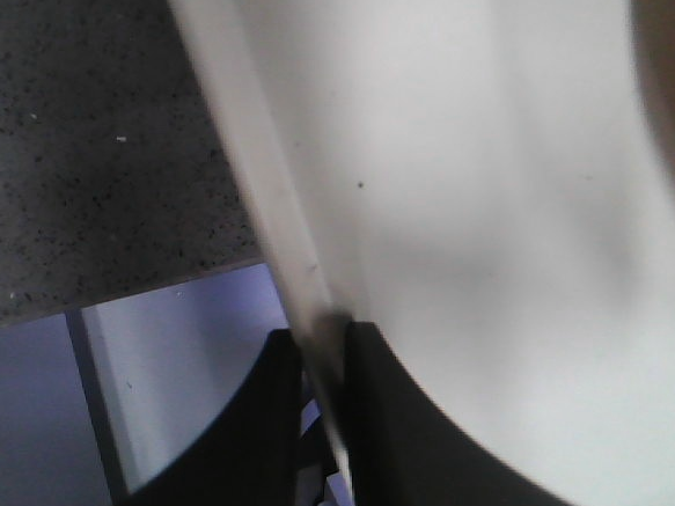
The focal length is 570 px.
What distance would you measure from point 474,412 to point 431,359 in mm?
19

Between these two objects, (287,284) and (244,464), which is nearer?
(244,464)

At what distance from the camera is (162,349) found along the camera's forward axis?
102.4cm

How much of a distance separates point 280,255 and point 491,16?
7.1cm

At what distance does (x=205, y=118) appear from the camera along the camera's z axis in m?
0.23

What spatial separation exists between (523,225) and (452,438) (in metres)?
0.07

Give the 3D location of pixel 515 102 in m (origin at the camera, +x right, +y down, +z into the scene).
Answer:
(0.041, -0.035, 0.131)

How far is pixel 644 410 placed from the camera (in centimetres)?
15.0

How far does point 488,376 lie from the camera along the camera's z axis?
0.462 ft

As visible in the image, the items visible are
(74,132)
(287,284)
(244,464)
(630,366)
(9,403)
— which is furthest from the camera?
(9,403)

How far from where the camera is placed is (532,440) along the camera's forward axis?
5.82 inches

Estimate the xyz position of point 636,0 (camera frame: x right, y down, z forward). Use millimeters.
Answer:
(71, -60, 135)

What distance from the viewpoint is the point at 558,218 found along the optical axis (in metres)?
0.14

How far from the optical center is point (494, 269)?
0.14m

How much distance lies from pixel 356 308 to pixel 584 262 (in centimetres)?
5.6

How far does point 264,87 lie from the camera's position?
0.13 meters

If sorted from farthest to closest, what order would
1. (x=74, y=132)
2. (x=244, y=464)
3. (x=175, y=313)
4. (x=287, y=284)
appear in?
(x=175, y=313) > (x=74, y=132) > (x=287, y=284) > (x=244, y=464)

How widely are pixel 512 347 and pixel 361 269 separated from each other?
0.138 ft

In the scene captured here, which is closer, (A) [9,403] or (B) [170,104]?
(B) [170,104]

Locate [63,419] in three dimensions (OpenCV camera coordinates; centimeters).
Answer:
(-39.5, 23.9, 83.1)

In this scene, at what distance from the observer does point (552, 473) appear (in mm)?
152

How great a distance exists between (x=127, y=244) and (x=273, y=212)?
123 millimetres

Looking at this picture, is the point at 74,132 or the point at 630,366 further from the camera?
the point at 74,132
